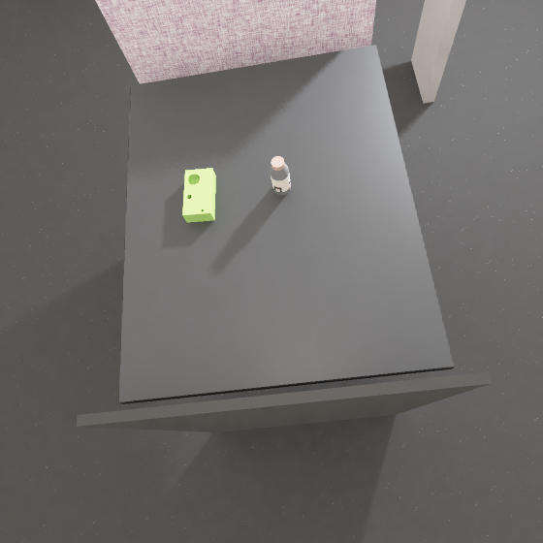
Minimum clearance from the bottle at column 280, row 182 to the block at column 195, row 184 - 5.8 in
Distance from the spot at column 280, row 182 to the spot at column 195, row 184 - 8.5 in
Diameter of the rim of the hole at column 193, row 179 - 1.2 in
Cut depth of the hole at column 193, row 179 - 0.7 in
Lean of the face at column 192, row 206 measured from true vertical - 90 deg
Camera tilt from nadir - 22 deg
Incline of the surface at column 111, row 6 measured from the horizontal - 90 deg
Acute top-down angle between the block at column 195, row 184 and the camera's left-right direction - 89 deg
